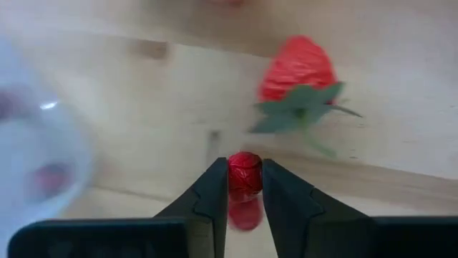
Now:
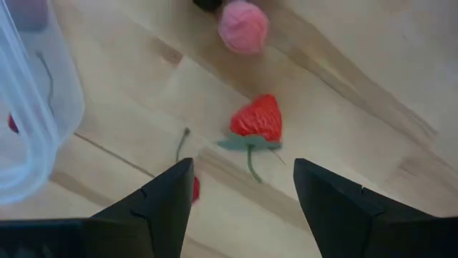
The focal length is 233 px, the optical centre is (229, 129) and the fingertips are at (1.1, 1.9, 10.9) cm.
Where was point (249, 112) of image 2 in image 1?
[275, 66]
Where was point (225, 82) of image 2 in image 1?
[233, 50]
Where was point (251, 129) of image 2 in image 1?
[286, 84]
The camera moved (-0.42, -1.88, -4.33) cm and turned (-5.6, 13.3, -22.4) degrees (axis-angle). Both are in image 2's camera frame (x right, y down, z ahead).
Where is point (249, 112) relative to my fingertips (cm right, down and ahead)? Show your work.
Same point in image 1: (275, 66)
Lens distortion: small
Corrected for the turn = (275, 66) rotated by (5.6, -13.3, 22.4) degrees = (247, 56)
Disparity in y = 56 - 112 = -56 px
Pixels from centre = 56 - 129 = -73 px
Depth = (focal length * move down - pixels from centre * move ahead) / disparity = (233 * (-1.88) - (-73) * (-4.33)) / (-56) = (-438.04 - 316.09) / (-56) = -754.13 / (-56) = 13.5 cm
Right of the camera = (x - centre x) * depth / focal length = (249 - 229) * 13.5 / 233 = 1.2 cm
Down from the camera = (y - centre y) * depth / focal length = (112 - 129) * 13.5 / 233 = -1.0 cm
Offset = (right, down, depth) - fingertips = (1.2, -1.0, 13.5) - (1.1, 1.9, 10.9) = (0.1, -2.9, 2.6) cm
Would the fingertips close on that exact spot? no
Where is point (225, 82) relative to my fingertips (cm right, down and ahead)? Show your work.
Same point in image 1: (233, 50)
Lens distortion: small
Corrected for the turn = (233, 50) rotated by (5.6, -13.3, 22.4) degrees = (215, 21)
Disparity in y = 21 - 82 = -61 px
Pixels from centre = 21 - 129 = -108 px
Depth = (focal length * move down - pixels from centre * move ahead) / disparity = (233 * (-1.88) - (-108) * (-4.33)) / (-61) = (-438.04 - 467.64) / (-61) = -905.68 / (-61) = 14.8 cm
Right of the camera = (x - centre x) * depth / focal length = (225 - 229) * 14.8 / 233 = -0.3 cm
Down from the camera = (y - centre y) * depth / focal length = (82 - 129) * 14.8 / 233 = -3.0 cm
Offset = (right, down, depth) - fingertips = (-0.3, -3.0, 14.8) - (1.1, 1.9, 10.9) = (-1.4, -4.9, 3.9) cm
Would the fingertips close on that exact spot? no
